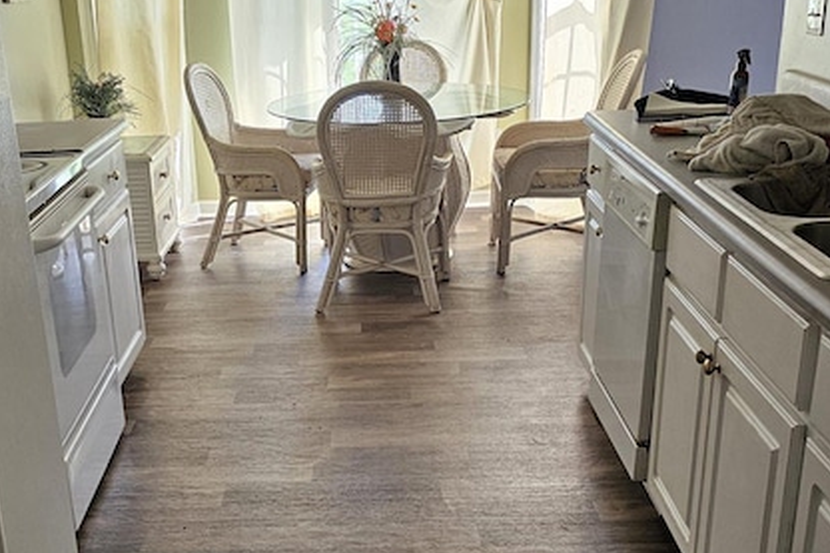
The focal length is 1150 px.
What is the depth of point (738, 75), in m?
3.279
